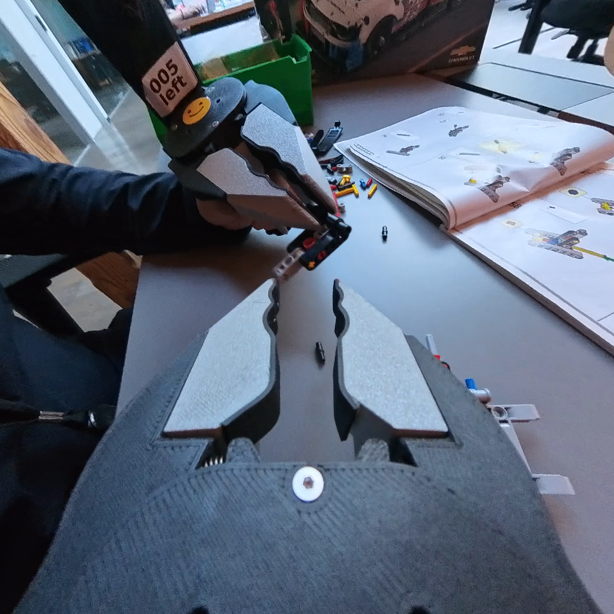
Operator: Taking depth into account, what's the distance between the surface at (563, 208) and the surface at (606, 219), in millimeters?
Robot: 30 mm
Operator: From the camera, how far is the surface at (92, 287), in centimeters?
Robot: 149.5 cm
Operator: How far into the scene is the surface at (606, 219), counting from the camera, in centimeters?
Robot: 22.3 cm
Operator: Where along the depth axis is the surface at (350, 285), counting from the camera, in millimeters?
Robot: 240 mm
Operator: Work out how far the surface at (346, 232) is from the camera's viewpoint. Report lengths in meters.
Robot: 0.139 m
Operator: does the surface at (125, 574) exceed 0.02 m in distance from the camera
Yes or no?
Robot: yes
